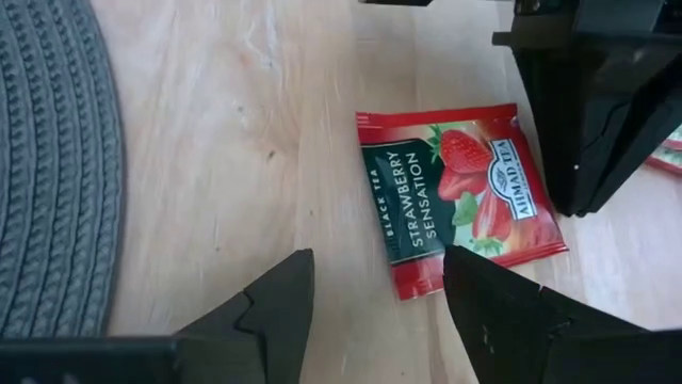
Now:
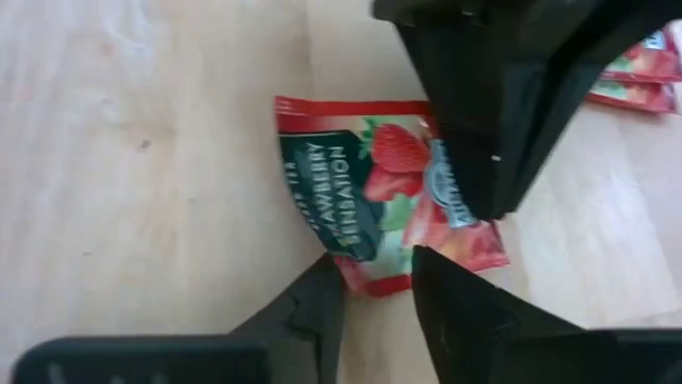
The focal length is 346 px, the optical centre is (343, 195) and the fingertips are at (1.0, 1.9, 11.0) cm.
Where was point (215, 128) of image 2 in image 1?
[332, 146]
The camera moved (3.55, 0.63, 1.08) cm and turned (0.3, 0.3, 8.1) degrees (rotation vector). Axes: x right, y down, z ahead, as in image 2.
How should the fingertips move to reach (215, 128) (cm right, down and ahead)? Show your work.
In image 1: (332, 146)
Lens distortion: small
With the camera's turn undone = (332, 146) rotated by (-0.3, -0.3, -8.1) degrees = (324, 150)
Parallax in x = 324 - 215 = 109 px
Pixels from centre = 324 - 343 = -19 px
Depth = (focal length * move right - pixels from centre * move ahead) / parallax = (346 * 3.55 - (-19) * 1.08) / 109 = (1228.3 - (-20.52)) / 109 = 1248.82 / 109 = 11.5 cm
Right of the camera = (x - centre x) * depth / focal length = (215 - 343) * 11.5 / 346 = -4.3 cm
Down from the camera = (y - centre y) * depth / focal length = (128 - 195) * 11.5 / 346 = -2.2 cm
Offset = (right, down, depth) - fingertips = (-4.3, -2.2, 11.5) - (1.0, 1.9, 11.0) = (-5.3, -4.1, 0.5) cm
Between the fingers? no
